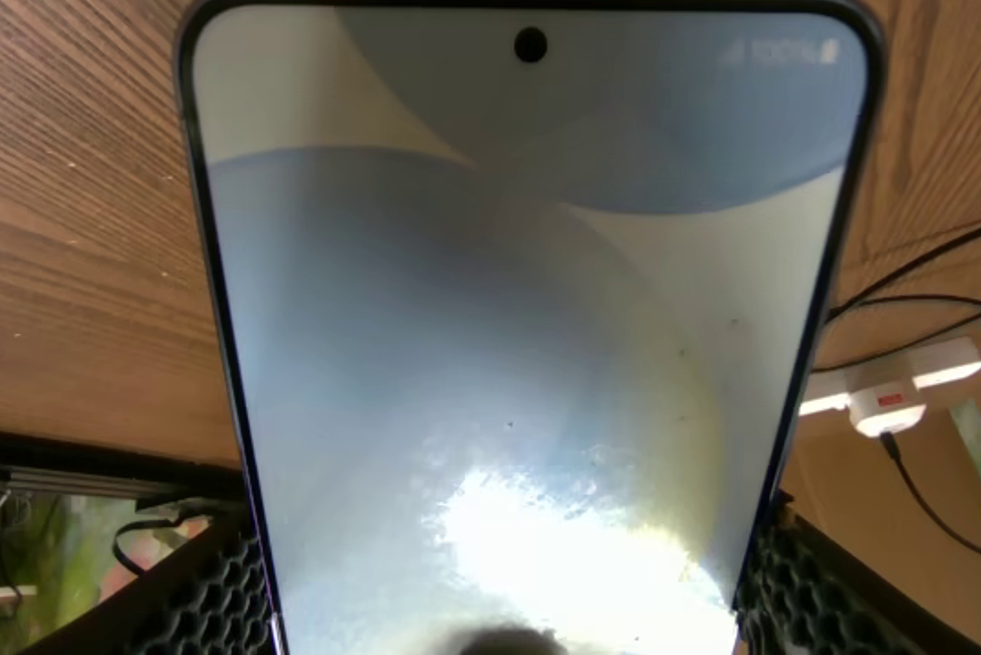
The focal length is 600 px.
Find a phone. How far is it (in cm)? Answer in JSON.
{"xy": [526, 183], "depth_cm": 6.6}
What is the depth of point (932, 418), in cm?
86.7
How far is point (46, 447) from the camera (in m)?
0.371
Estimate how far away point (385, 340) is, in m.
0.074
